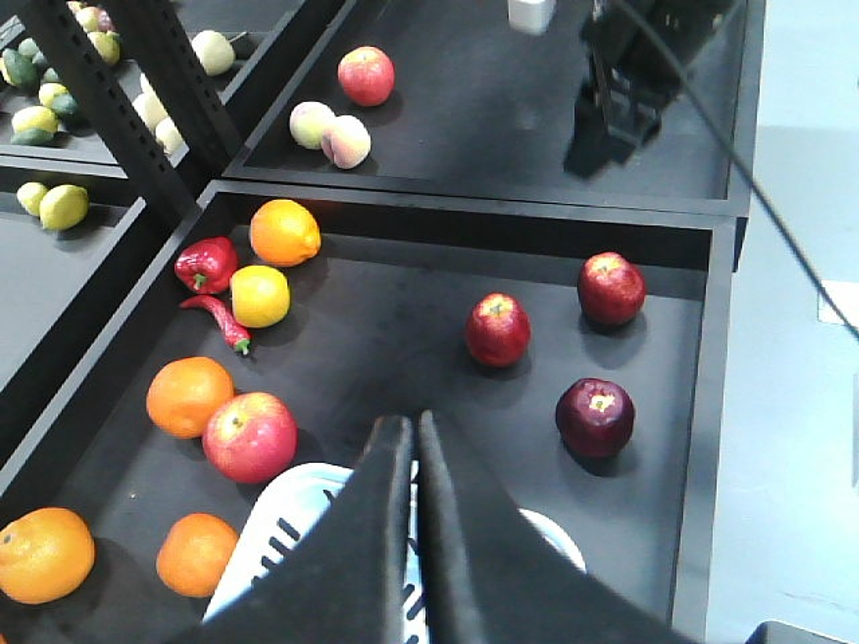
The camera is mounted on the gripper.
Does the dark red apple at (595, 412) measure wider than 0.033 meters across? yes
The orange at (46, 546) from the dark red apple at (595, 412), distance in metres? 0.565
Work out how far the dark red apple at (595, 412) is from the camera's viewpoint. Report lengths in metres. 0.627
